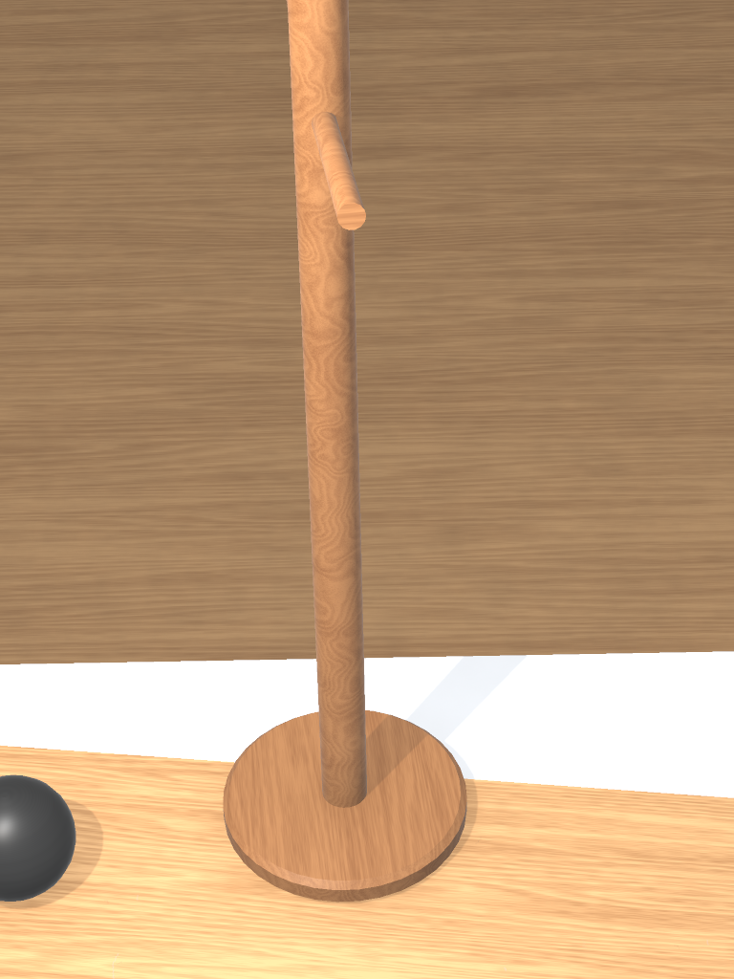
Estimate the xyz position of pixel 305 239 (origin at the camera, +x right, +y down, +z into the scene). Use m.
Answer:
(-0.023, -0.094, 0.742)

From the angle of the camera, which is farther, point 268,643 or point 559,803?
point 268,643

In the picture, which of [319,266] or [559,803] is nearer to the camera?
[319,266]

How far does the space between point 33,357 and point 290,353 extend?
0.347m

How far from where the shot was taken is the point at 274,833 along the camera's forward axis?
0.918 meters

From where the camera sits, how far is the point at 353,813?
92.7 centimetres

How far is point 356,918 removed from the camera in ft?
2.940

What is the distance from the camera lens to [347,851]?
0.909 meters

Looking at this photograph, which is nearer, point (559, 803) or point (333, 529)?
point (333, 529)

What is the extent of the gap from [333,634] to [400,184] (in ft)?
7.330

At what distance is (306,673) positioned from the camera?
1.026 m

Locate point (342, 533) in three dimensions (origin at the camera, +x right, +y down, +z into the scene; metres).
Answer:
(-0.010, 0.018, 0.827)

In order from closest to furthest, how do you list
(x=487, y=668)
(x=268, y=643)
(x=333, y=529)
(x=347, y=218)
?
1. (x=347, y=218)
2. (x=333, y=529)
3. (x=487, y=668)
4. (x=268, y=643)

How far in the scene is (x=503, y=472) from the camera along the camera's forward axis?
246.3 centimetres

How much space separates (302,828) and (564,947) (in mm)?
133

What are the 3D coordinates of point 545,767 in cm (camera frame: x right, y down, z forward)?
(8.7, 13.6, 97.1)

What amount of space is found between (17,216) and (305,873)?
2.212m

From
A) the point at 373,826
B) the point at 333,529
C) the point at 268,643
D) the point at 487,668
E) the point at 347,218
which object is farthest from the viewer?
the point at 268,643

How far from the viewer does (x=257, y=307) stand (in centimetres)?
276.7

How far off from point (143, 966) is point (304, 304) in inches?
12.36

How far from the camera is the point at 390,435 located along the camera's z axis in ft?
8.292

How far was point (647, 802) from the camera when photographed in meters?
0.948

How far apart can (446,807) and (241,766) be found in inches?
4.01
